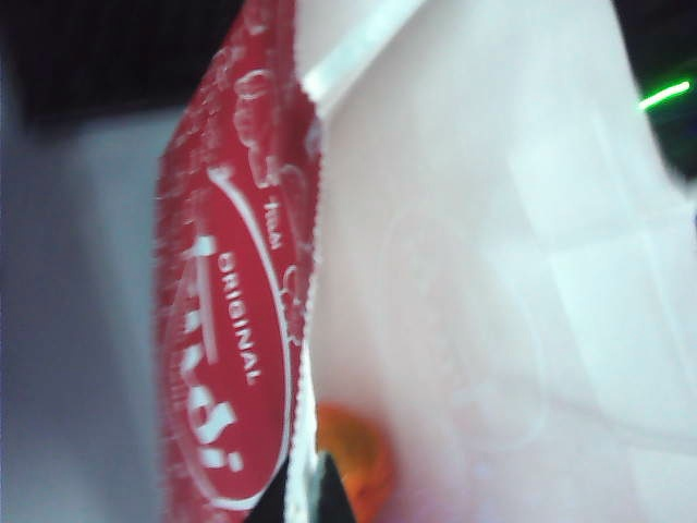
(1) Could you check if the spot at pixel (x=117, y=49) is closer to the camera than 60 cm? Write 1 for yes and 0 for no.
Solution: 1
(2) Report the depth value at the spot at pixel (x=31, y=324). Answer in a sentence.
Solution: The camera's distance to the spot at pixel (x=31, y=324) comes out to 30.6 cm.
(3) Need depth of the spot at pixel (x=44, y=379) from the camera. Answer in a sentence.
Solution: From the viewpoint of this photo, the spot at pixel (x=44, y=379) is 30.3 cm away.
(4) Checking: how far is the spot at pixel (x=114, y=109) from my camera right now? Answer in a sentence.
Solution: The camera is separated from the spot at pixel (x=114, y=109) by 33.2 cm.
(5) From the camera, how far is the spot at pixel (x=49, y=447)? Answer in a sentence.
Solution: From where the picture was taken, the spot at pixel (x=49, y=447) is about 29.7 cm away.
(6) Say how far the spot at pixel (x=31, y=324) is from the spot at pixel (x=114, y=109). Answer in a sentence.
Solution: The estimated distance from the spot at pixel (x=114, y=109) to the spot at pixel (x=31, y=324) is 14.8 cm.
